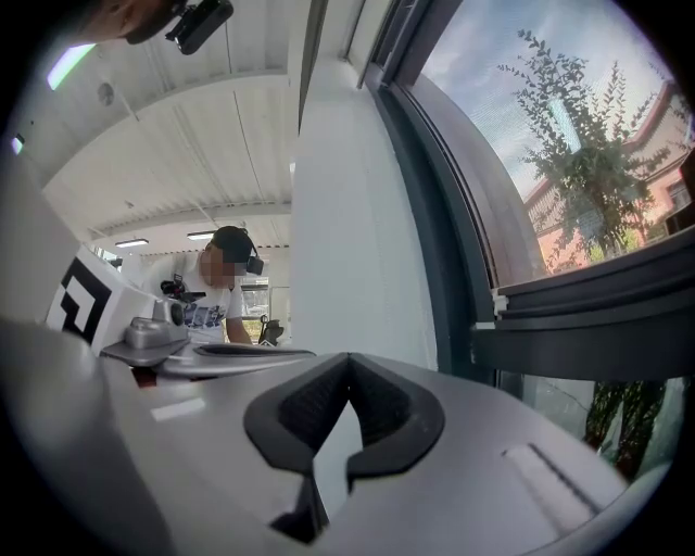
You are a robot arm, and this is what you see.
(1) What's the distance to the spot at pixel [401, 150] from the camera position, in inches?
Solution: 12.5 inches.
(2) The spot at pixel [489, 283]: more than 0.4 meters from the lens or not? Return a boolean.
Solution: False
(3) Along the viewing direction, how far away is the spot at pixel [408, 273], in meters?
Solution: 0.281 meters.
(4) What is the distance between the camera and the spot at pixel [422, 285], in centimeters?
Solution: 27.8 centimeters.
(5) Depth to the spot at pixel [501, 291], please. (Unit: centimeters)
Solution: 18.1 centimeters.
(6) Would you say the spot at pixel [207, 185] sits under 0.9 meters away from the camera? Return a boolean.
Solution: False
